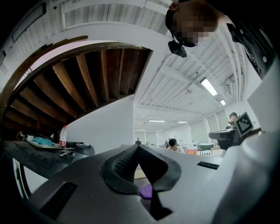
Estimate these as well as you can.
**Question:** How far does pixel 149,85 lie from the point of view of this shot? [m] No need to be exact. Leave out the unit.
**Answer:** 1.42

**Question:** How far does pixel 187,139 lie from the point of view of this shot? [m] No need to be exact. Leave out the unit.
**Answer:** 4.43

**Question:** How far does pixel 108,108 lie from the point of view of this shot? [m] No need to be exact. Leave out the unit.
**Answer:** 1.51

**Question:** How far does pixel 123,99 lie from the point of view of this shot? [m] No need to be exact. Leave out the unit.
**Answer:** 1.74

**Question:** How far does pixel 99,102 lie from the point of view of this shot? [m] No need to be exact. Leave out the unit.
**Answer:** 1.42

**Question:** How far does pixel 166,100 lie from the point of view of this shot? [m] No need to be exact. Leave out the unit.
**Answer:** 2.39

